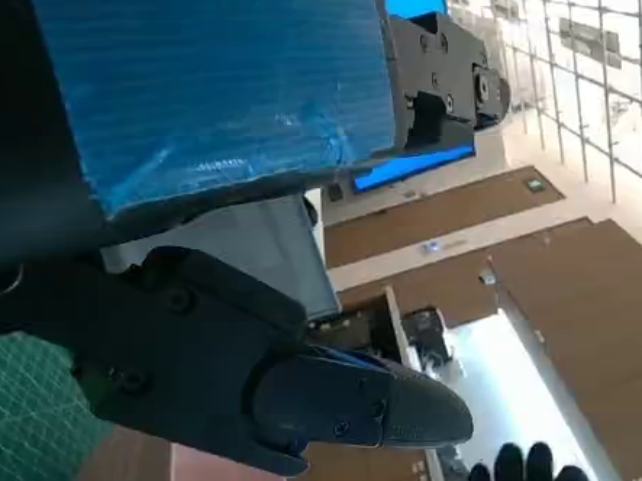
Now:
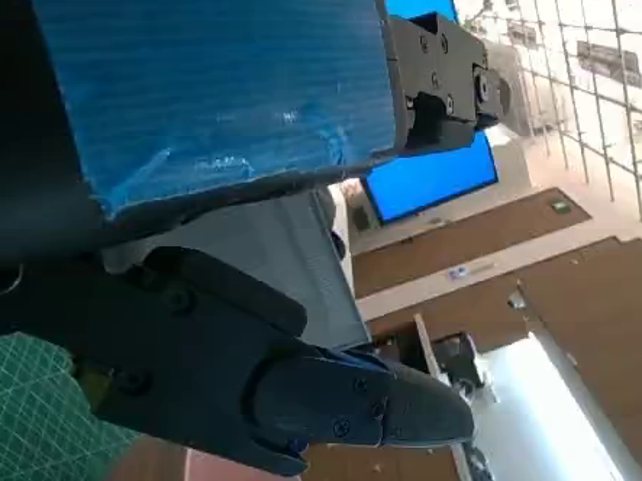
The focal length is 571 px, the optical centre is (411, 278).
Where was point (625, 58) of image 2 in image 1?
[606, 38]
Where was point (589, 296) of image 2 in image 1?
[559, 275]
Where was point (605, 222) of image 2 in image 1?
[577, 202]
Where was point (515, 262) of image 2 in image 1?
[487, 239]
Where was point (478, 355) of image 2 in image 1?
[447, 330]
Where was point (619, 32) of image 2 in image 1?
[602, 11]
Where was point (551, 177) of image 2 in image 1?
[527, 155]
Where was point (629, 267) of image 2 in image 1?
[600, 249]
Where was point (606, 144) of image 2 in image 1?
[583, 124]
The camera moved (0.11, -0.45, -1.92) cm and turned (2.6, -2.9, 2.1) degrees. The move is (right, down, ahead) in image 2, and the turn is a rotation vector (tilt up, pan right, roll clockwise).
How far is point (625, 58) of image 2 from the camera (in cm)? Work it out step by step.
In image 1: (606, 38)
Lens distortion: small
Corrected for the turn = (606, 38) rotated by (-2.6, 2.9, -2.1) degrees = (626, 56)
Shift in y = 56 − 58 = -2 px, too small to triangulate
Depth ≈ 429.4 cm
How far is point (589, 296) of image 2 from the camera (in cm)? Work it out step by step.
In image 1: (559, 275)
Lens distortion: small
Corrected for the turn = (559, 275) rotated by (-2.6, 2.9, -2.1) degrees = (591, 295)
Shift in x = 591 − 589 = 2 px, too small to triangulate
Depth ≈ 368.1 cm
